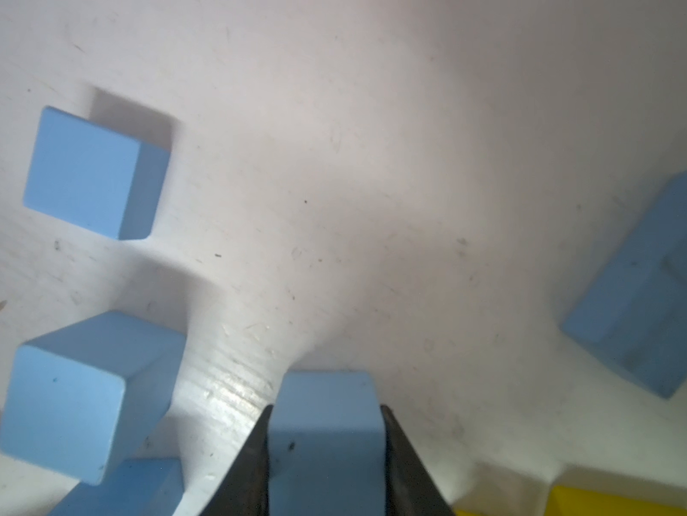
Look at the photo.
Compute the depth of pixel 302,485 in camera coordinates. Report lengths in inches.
3.0in
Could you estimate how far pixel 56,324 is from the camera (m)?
0.097m
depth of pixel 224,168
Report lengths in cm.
9.4cm
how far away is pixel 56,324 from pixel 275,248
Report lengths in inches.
3.3in
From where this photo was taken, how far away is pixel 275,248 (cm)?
9.8cm
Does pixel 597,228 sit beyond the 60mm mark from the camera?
yes
